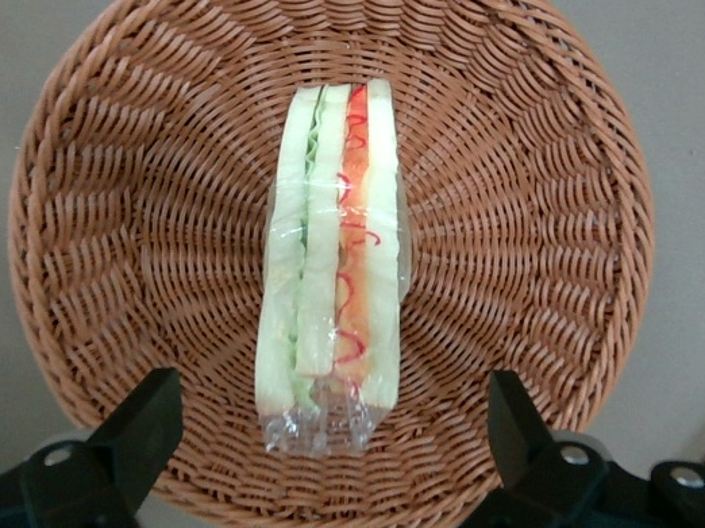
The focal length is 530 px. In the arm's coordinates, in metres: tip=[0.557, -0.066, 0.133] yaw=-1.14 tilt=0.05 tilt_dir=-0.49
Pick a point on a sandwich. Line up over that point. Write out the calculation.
Sandwich: at (335, 272)
Spot straight below the gripper: (339, 370)
Gap right in the image: about -0.001 m
Gap up in the image: about 0.027 m
Image right, in the arm's axes = (cos(yaw), sin(yaw)) = (cos(-1.14), sin(-1.14)) = (0.418, -0.909)
Image up, in the arm's axes = (-sin(yaw), cos(yaw)) = (0.909, 0.418)
Move = gap right * image right + gap up * image up = -0.001 * (0.418, -0.909) + 0.027 * (0.909, 0.418) = (0.024, 0.012) m
Goal = tip + move = (0.557, -0.066) + (0.024, 0.012) = (0.581, -0.054) m
Distance to move = sqrt(0.024^2 + 0.012^2) = 0.027 m
Lined up before the move (within 0.02 m)? 0.027 >= 0.02, so no
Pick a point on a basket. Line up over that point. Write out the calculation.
Basket: at (119, 219)
Spot straight below the gripper: (339, 370)
Gap right in the image: about -0.116 m
Gap up in the image: about 0.035 m
Image right, in the arm's axes = (cos(yaw), sin(yaw)) = (cos(-1.14), sin(-1.14)) = (0.418, -0.909)
Image up, in the arm's axes = (-sin(yaw), cos(yaw)) = (0.909, 0.418)
Move = gap right * image right + gap up * image up = -0.116 * (0.418, -0.909) + 0.035 * (0.909, 0.418) = (-0.017, 0.120) m
Goal = tip + move = (0.557, -0.066) + (-0.017, 0.120) = (0.540, 0.054) m
Distance to move = sqrt((-0.017)^2 + 0.120^2) = 0.121 m
Lined up before the move (within 0.02 m)? 0.121 >= 0.02, so no
